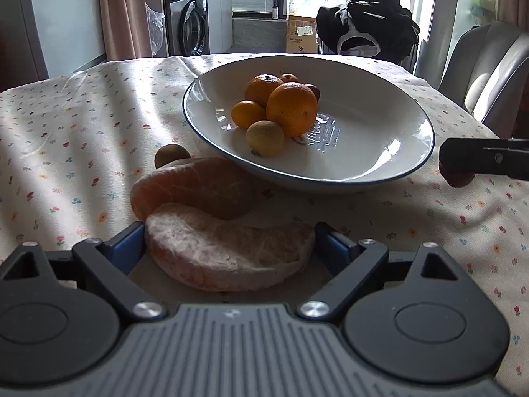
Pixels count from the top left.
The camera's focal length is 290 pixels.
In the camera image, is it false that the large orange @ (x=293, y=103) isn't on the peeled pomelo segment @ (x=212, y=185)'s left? no
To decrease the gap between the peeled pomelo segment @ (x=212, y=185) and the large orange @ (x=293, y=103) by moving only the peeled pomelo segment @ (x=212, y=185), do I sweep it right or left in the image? right
